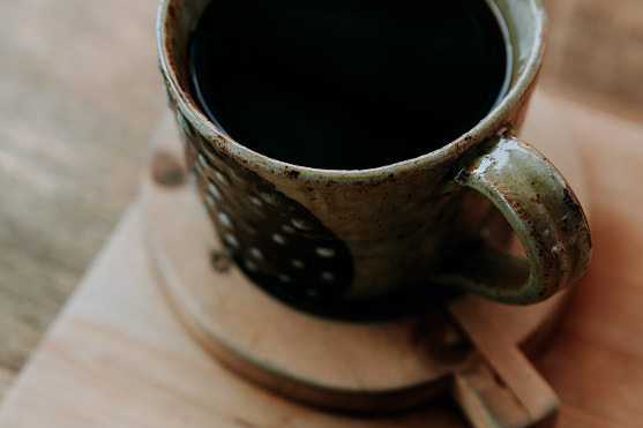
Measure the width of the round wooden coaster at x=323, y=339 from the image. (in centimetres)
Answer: Best guess: 9.5 cm.
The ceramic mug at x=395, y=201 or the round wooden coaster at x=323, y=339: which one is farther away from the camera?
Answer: The round wooden coaster is further away.
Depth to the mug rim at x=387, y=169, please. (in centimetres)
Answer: I'd estimate 26.1 cm.
